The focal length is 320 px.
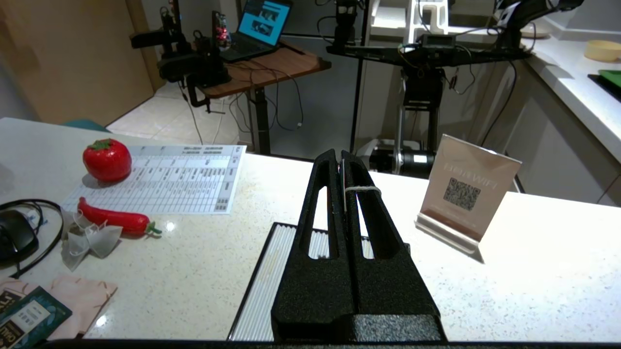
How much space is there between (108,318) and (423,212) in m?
0.466

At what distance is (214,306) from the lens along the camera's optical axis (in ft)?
1.306

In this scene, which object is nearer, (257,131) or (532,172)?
(532,172)

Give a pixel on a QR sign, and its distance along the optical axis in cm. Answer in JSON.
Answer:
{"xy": [465, 193], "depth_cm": 45.6}

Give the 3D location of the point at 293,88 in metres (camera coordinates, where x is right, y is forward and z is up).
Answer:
(-0.105, 1.880, 0.546)

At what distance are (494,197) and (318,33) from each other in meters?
1.365

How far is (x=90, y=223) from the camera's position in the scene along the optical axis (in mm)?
486

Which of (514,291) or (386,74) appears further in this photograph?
(386,74)

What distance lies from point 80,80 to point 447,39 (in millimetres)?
2152

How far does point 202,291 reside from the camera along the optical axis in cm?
41.4

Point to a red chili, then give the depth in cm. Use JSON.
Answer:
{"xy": [112, 220], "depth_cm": 47.9}

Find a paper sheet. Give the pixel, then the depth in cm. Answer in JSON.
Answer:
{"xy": [170, 180], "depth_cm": 59.3}

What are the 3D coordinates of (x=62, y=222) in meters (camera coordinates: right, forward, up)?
(-0.393, 0.497, -0.066)

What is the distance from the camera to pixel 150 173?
0.609 meters

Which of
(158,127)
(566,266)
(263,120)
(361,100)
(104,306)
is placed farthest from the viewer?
(158,127)

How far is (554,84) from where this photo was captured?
3.372ft

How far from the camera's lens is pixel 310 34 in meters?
1.552

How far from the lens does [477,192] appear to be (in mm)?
442

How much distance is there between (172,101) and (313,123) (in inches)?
52.04

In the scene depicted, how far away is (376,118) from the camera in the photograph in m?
1.888
